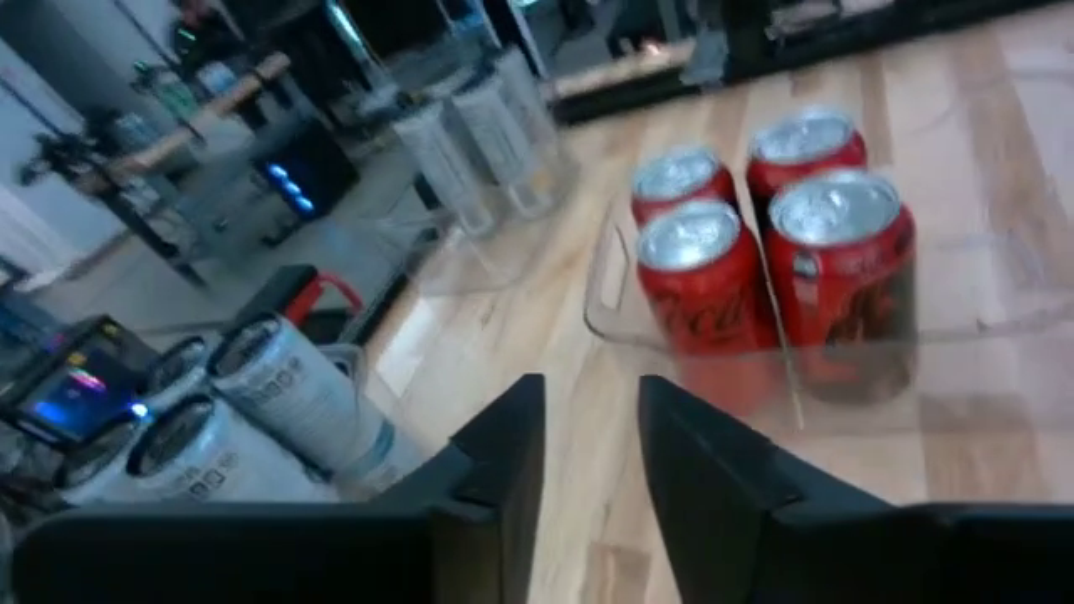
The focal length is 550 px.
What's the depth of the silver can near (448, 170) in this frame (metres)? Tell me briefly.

Roughly 0.585 m from the viewpoint.

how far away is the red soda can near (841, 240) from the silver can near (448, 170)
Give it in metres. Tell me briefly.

~0.432 m

